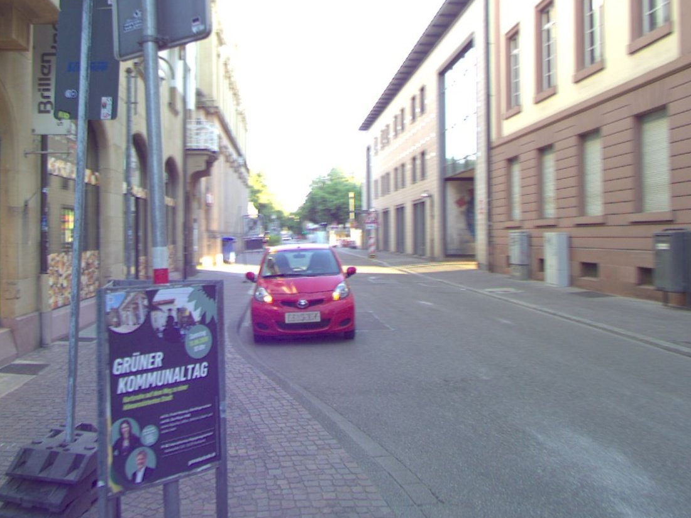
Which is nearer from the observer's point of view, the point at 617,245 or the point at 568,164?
the point at 617,245

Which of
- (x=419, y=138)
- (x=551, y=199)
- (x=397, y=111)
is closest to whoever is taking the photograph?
(x=551, y=199)

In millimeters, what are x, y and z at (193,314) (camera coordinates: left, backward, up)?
(2832, -11377, -1004)

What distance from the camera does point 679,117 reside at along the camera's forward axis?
540 inches

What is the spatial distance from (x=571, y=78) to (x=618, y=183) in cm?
384

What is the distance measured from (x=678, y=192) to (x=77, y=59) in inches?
525

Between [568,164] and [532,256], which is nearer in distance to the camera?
[568,164]

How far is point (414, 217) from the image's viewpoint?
39.8 m

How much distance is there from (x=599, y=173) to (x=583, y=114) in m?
1.58

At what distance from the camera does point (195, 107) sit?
22.3m

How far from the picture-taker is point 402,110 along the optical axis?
4310cm

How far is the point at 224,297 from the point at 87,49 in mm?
11856

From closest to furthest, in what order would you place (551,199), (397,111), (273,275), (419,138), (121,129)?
(273,275), (121,129), (551,199), (419,138), (397,111)

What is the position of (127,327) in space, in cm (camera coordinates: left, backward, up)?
(347, -959, -105)

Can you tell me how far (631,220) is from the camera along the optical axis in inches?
613

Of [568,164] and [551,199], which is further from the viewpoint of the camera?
[551,199]

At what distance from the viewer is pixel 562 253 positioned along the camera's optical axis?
60.5 ft

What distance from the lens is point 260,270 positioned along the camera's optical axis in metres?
9.95

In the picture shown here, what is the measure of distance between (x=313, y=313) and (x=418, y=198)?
30.3 m

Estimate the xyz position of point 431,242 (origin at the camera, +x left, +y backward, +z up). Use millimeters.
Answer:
(-4556, -35314, 871)

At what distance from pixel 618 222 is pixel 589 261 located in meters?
1.91

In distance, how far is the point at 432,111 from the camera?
34365mm

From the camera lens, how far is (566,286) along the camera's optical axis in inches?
699
